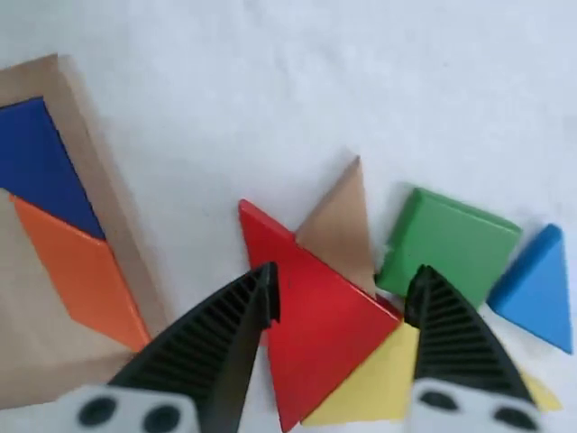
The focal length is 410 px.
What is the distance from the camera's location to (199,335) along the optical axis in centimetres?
9.5

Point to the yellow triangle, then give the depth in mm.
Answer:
(380, 387), 156 mm

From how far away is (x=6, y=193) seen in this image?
13.9cm

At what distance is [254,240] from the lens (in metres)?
0.135

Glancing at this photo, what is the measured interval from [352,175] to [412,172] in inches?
0.86

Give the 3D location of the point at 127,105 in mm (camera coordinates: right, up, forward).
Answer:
(-55, 36, 131)

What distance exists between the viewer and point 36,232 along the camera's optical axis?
0.139 m

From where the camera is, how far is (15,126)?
12.6cm

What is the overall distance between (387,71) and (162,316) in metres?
0.115

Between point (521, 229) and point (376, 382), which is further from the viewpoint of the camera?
point (376, 382)

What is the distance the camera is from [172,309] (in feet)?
0.511

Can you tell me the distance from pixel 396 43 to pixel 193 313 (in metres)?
0.095

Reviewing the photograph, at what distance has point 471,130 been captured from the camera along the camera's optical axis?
12.8cm

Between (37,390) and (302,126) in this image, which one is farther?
(37,390)

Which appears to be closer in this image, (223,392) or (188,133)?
(223,392)

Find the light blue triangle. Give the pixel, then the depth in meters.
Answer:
(540, 288), 0.134 meters

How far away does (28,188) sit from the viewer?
133mm

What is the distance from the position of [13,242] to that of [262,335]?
9.7cm

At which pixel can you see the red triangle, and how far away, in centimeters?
(315,334), 14.8 centimeters

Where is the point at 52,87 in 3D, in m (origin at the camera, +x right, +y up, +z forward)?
(-0.074, 0.039, 0.122)
